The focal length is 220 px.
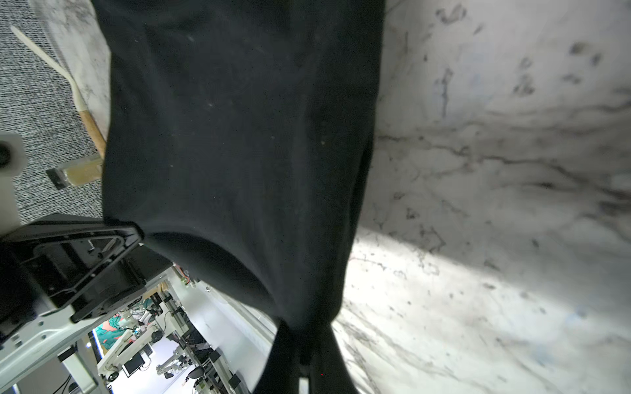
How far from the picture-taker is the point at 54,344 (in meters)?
0.328

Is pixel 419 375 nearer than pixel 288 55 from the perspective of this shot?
No

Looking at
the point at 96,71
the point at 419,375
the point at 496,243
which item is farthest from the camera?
the point at 96,71

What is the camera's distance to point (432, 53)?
6.9cm

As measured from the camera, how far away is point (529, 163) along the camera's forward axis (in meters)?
0.067

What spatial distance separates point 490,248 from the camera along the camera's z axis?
84 mm

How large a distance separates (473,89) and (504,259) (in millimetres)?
60

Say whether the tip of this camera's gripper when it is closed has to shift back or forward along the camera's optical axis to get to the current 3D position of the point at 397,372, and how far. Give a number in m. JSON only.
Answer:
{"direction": "forward", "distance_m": 0.055}

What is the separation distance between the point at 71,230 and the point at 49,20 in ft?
1.238

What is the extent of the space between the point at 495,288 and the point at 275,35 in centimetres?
12.2

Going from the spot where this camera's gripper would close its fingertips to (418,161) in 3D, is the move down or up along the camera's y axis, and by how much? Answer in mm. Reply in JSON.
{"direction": "up", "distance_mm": 62}

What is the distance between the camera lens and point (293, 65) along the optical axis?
7.6cm

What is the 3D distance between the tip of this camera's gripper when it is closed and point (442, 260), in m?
0.063

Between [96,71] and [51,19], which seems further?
[51,19]

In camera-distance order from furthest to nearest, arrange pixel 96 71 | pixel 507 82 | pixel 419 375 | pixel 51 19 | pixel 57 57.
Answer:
pixel 57 57
pixel 51 19
pixel 96 71
pixel 419 375
pixel 507 82

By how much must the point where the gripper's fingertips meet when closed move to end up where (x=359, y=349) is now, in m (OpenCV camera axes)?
(0.038, 0.062, 0.073)

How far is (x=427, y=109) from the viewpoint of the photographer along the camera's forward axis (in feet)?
0.252

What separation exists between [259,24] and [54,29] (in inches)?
19.43

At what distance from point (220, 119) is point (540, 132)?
11.4 cm

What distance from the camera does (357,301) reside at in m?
0.145

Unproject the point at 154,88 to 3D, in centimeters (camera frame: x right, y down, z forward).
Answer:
(-9.3, -5.9, 13.4)

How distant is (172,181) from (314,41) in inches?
5.21

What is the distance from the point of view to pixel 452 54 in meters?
0.067

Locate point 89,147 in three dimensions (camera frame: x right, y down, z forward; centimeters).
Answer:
(-54.8, -10.3, 55.4)

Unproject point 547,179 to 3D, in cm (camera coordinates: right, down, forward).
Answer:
(7.2, -0.4, 6.6)

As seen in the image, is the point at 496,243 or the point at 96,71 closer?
the point at 496,243

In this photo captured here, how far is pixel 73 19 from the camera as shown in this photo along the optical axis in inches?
9.82
